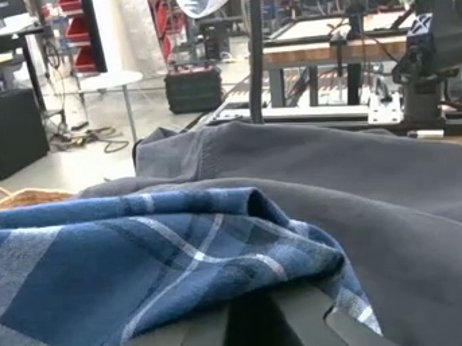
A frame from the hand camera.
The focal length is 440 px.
How far does the plaid shirt seen at (151,253) lie from the point of view of this shot? In cm, please. Return JSON.
=> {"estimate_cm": 9.1}
I'm aiming for the plaid shirt seen at (151,253): left or right from here? Return JSON.
=> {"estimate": "left"}
What vertical correction in the tool frame aligns the tool tip with the plaid shirt seen at (151,253)? In cm, please. Return JSON. Positive means up.
=> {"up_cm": 1.3}
